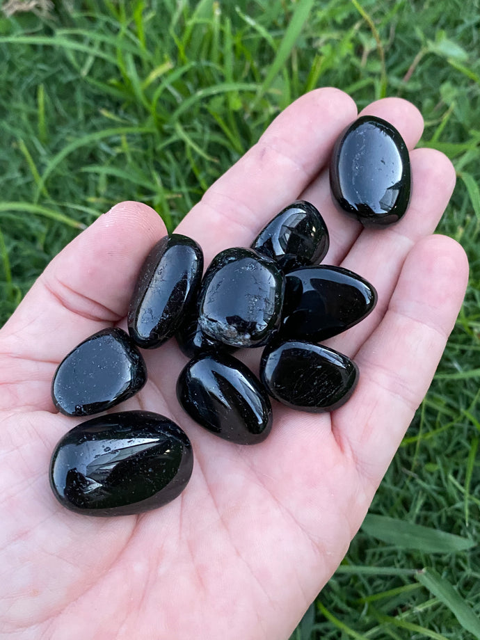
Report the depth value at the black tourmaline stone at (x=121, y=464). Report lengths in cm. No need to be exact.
22
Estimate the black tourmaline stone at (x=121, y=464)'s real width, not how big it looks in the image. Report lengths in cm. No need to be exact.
2
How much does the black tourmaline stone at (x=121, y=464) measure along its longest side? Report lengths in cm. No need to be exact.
3
